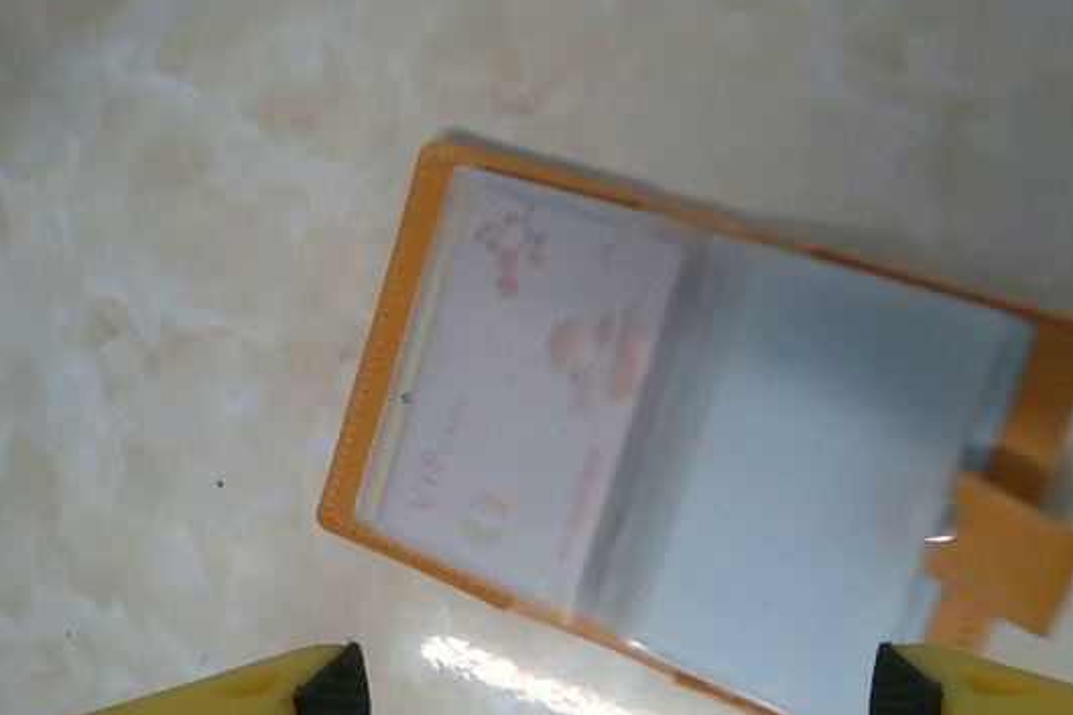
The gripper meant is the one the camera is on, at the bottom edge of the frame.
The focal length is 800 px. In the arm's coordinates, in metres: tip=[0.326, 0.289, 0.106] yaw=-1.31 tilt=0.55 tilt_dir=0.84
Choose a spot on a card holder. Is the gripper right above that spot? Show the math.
Card holder: pixel (698, 476)
Spot straight below the gripper: (739, 547)
Error right in the image ≈ -0.008 m
Error up in the image ≈ 0.016 m
Image right, in the arm's axes = (cos(yaw), sin(yaw)) = (cos(-1.31), sin(-1.31)) = (0.258, -0.966)
Image up, in the arm's axes = (-sin(yaw), cos(yaw)) = (0.966, 0.258)
Move = error right · image right + error up · image up = -0.008 · (0.258, -0.966) + 0.016 · (0.966, 0.258) = (0.013, 0.012) m
Target = tip + move = (0.326, 0.289) + (0.013, 0.012) = (0.339, 0.301) m
Distance to move = √(0.013² + 0.012²) = 0.018 m
Lined up (within 0.02 m)? 0.018 < 0.02, so yes
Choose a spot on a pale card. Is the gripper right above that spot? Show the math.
Pale card: pixel (527, 407)
Spot straight below the gripper: (739, 547)
Error right in the image ≈ -0.049 m
Error up in the image ≈ 0.030 m
Image right, in the arm's axes = (cos(yaw), sin(yaw)) = (cos(-1.31), sin(-1.31)) = (0.258, -0.966)
Image up, in the arm's axes = (-sin(yaw), cos(yaw)) = (0.966, 0.258)
Move = error right · image right + error up · image up = -0.049 · (0.258, -0.966) + 0.030 · (0.966, 0.258) = (0.016, 0.055) m
Target = tip + move = (0.326, 0.289) + (0.016, 0.055) = (0.342, 0.344) m
Distance to move = √(0.016² + 0.055²) = 0.057 m
Lined up (within 0.02 m)? 0.057 ≥ 0.02, so no
